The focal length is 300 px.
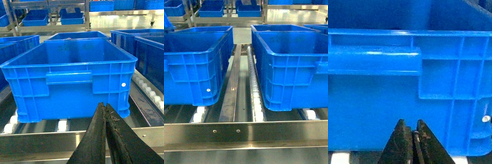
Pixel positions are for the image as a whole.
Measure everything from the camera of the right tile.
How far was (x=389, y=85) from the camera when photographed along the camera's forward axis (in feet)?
1.068

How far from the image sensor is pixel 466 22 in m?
0.468

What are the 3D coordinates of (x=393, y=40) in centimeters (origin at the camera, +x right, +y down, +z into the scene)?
(-1.7, -4.3, 29.7)

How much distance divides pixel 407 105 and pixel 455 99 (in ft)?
0.176

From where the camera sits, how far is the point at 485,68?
12.99 inches

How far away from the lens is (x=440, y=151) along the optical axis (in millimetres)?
87

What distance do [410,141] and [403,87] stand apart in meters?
0.239

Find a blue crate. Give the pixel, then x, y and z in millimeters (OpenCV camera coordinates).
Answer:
(367,60), at (-43, -21, 292)

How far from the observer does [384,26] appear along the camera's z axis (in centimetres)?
71.9

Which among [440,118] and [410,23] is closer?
[440,118]

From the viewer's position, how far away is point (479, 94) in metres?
0.344

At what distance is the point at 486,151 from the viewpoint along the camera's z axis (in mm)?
382

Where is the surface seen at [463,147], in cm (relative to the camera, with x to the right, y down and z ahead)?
(6.6, 8.1, 38.0)

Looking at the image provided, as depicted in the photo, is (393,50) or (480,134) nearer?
(393,50)

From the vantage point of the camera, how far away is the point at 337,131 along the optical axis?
1.158 ft

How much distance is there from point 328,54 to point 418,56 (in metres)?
0.089
